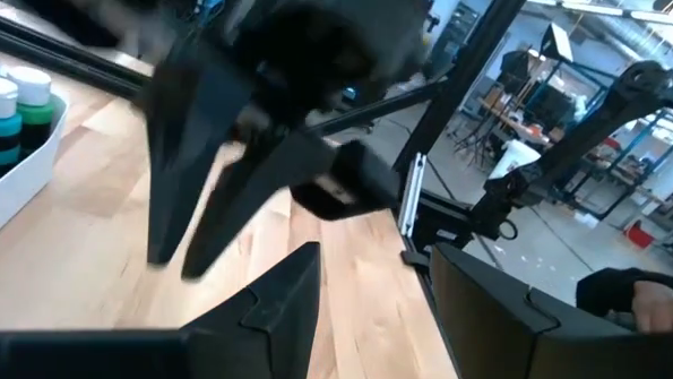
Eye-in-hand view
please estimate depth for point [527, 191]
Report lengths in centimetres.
~70.7 cm.
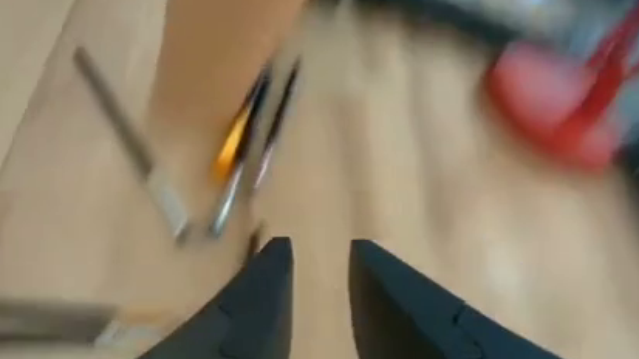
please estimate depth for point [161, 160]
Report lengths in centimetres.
~29.4 cm.
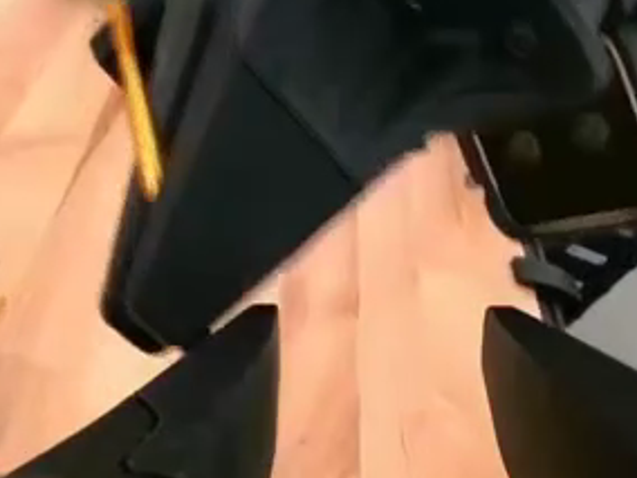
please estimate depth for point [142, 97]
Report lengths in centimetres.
~11.0 cm.
